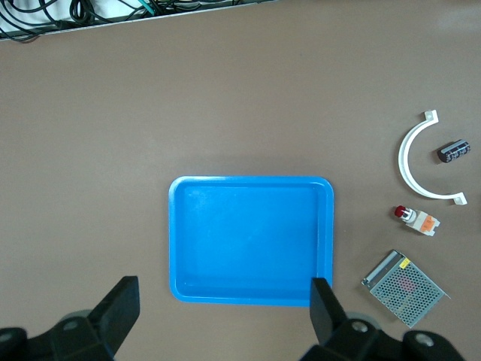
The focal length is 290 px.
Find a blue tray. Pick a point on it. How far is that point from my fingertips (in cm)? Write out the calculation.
Where the fingertips would meet: pixel (224, 293), depth ≈ 16.4 cm
Blue tray: pixel (251, 237), depth ≈ 61.8 cm
Forward = object depth - fingertip depth = 61.8 - 16.4 = 45.4 cm
Right of the fingertips ≈ 2.8 cm
Down from the fingertips ≈ 5.1 cm
Total distance = √(forward² + right² + down²) = √(45.4² + 2.8² + 5.1²) = 45.8 cm
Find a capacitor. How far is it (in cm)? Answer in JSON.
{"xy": [458, 148], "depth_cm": 56.6}
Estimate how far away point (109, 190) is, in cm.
63.7
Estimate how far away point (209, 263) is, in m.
0.625
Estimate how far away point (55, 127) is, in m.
0.639
